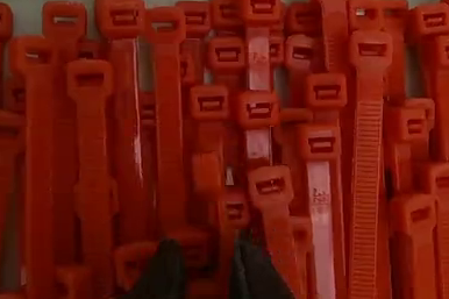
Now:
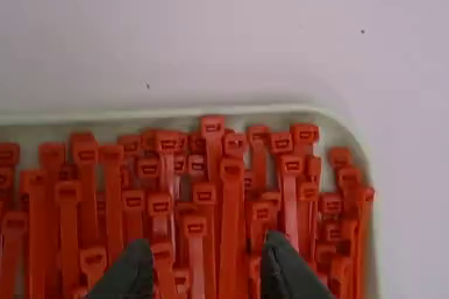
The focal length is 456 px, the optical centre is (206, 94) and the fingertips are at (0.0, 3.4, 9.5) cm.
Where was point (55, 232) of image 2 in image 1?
[70, 148]
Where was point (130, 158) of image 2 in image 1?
[195, 38]
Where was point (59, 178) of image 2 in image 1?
[77, 57]
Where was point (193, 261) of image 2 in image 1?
[315, 203]
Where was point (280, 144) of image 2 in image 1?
[433, 21]
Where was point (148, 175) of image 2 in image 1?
[226, 63]
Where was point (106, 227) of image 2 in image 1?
[156, 148]
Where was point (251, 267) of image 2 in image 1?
[406, 213]
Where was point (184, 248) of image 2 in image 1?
[301, 180]
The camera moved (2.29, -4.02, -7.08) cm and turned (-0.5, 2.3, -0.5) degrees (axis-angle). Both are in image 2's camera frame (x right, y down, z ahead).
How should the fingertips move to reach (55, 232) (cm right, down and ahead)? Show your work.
In image 1: (70, 148)
Lens distortion: small
Corrected for the turn = (70, 148) rotated by (0.5, -2.3, 0.5) degrees = (50, 143)
Parallax in y = 143 - 232 = -89 px
Pixels from centre = 143 - 94 = 49 px
Depth = (focal length × move down - pixels from centre × move ahead) / parallax = (456 × (-4.02) - 49 × (-7.08)) / (-89) = (-1833.12 - (-346.92)) / (-89) = -1486.2 / (-89) = 16.7 cm
Right of the camera = (x - centre x) × depth / focal length = (55 - 206) × 16.7 / 456 = -5.5 cm
Down from the camera = (y - centre y) × depth / focal length = (232 - 94) × 16.7 / 456 = 5.1 cm
From the fingertips = (right, down, depth) - fingertips = (-5.5, 5.1, 16.7) - (0.0, 3.4, 9.5) = (-5.5, 1.7, 7.2) cm
Would closing now pinch that exact spot? no
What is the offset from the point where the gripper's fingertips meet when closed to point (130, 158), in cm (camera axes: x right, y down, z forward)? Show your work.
In image 1: (195, 38)
Lens distortion: small
Corrected for the turn = (195, 38) rotated by (0.5, -2.3, 0.5) degrees = (177, 34)
Parallax in y = 34 - 158 = -124 px
Pixels from centre = 34 - 94 = -60 px
Depth = (focal length × move down - pixels from centre × move ahead) / parallax = (456 × (-4.02) - (-60) × (-7.08)) / (-124) = (-1833.12 - 424.8) / (-124) = -2257.92 / (-124) = 18.2 cm
Right of the camera = (x - centre x) × depth / focal length = (130 - 206) × 18.2 / 456 = -3.0 cm
Down from the camera = (y - centre y) × depth / focal length = (158 - 94) × 18.2 / 456 = 2.6 cm
From the fingertips = (right, down, depth) - fingertips = (-3.0, 2.6, 18.2) - (0.0, 3.4, 9.5) = (-3.0, -0.8, 8.7) cm
Would closing now pinch that exact spot? no
